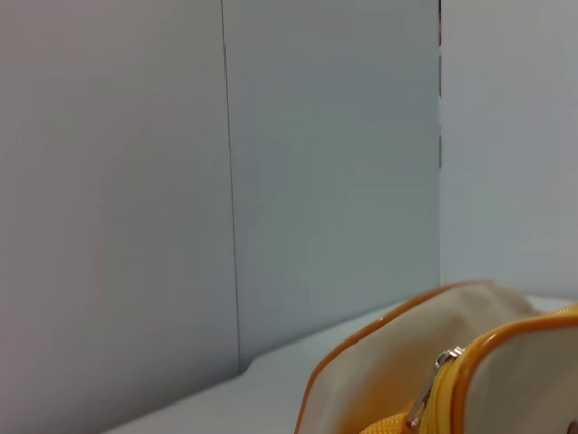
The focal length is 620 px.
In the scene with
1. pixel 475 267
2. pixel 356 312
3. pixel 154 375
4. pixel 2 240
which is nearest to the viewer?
pixel 2 240

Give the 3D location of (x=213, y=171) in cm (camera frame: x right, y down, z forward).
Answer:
(-7.2, -4.4, 59.5)

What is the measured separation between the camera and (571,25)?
77.4 cm

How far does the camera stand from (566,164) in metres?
0.800

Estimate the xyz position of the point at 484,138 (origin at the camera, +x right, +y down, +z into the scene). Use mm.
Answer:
(266, -107, 854)

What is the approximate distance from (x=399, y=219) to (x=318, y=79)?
0.236m

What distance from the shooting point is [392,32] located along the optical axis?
31.15 inches

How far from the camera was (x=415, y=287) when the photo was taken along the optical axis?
0.873m

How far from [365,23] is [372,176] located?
0.603 feet

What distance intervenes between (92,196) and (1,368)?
146 millimetres

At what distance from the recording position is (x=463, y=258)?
2.931 feet

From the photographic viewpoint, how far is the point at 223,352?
61.8cm

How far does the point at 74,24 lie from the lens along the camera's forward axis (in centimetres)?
48.6

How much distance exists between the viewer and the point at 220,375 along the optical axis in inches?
24.26

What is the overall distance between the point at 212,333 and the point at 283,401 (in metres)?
0.109

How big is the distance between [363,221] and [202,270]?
0.842 ft

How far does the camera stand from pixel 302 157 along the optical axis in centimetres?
68.6

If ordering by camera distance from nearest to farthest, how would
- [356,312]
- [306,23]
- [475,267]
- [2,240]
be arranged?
[2,240]
[306,23]
[356,312]
[475,267]

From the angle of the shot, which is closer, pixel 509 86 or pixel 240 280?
pixel 240 280

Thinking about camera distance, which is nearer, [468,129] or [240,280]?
[240,280]

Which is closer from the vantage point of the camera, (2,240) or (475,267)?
(2,240)

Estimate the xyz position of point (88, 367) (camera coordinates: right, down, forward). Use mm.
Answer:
(-165, 124, 511)

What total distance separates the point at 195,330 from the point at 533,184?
49.8 centimetres
